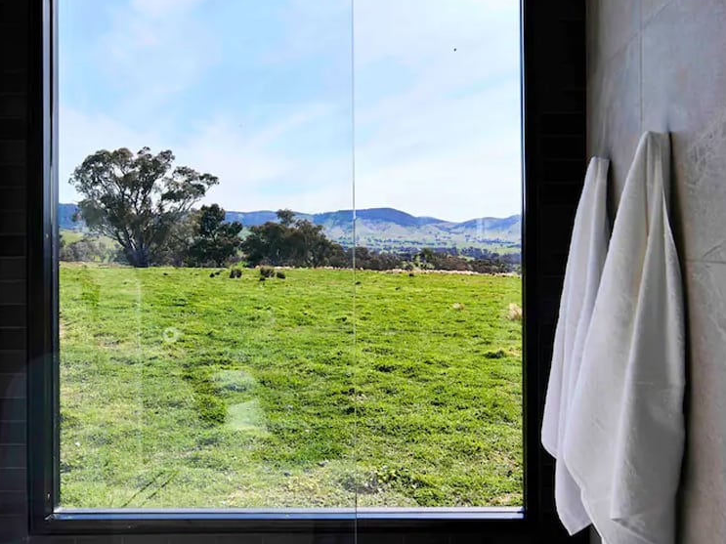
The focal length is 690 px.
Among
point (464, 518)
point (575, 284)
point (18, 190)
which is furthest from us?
point (464, 518)

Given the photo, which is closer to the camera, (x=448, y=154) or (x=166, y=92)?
(x=166, y=92)

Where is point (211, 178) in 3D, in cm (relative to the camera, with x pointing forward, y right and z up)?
(150, -34, 21)

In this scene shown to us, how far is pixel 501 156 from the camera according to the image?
2.39m

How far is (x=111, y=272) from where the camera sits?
1473 mm

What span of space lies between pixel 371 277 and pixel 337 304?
2.29ft

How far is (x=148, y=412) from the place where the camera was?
1.49m

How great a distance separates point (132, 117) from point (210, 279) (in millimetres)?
398

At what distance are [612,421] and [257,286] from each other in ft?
2.87

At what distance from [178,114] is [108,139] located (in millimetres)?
161

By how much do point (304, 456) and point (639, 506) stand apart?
2.39 ft

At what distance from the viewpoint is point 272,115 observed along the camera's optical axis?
150 cm

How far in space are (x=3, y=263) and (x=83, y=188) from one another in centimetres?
24

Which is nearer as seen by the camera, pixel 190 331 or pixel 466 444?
pixel 190 331

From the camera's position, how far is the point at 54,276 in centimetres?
147

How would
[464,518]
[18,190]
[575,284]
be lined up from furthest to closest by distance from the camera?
1. [464,518]
2. [575,284]
3. [18,190]

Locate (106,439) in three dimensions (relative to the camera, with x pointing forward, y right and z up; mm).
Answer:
(1495, -569, -371)

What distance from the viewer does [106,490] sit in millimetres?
1497

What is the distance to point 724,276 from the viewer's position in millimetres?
1357

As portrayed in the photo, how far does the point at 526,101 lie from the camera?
7.74 feet

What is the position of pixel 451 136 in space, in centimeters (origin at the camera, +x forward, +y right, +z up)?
(238, 30, 47)

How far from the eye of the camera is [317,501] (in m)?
1.56

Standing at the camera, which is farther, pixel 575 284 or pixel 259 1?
pixel 575 284
